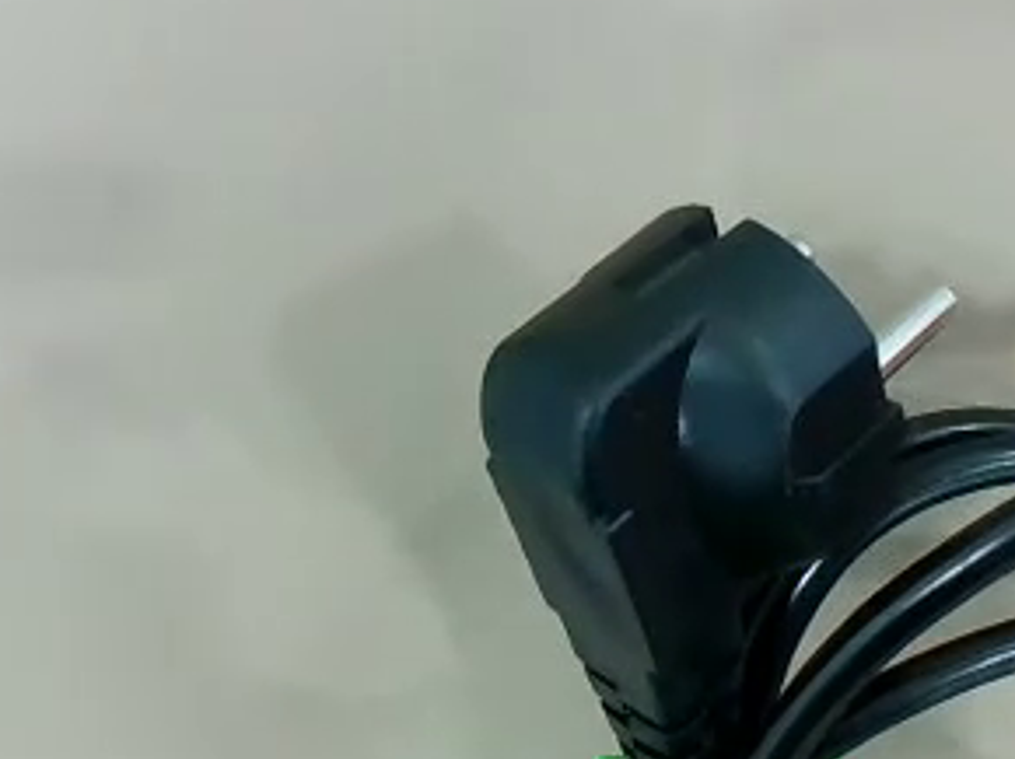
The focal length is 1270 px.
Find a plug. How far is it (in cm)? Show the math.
Pixel: (687, 417)
Edge pixels: (483, 405), (799, 569)
Apparent size = sqrt((799 - 483)**2 + (569 - 405)**2) = 356 px
Real size ~ 3.1 cm
Distance from the camera = focal length * real size / apparent size = 1270 * 3.1 / 356 = 11.1 cm
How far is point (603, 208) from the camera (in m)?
0.159
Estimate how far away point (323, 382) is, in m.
0.170
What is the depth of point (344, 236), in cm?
16.4
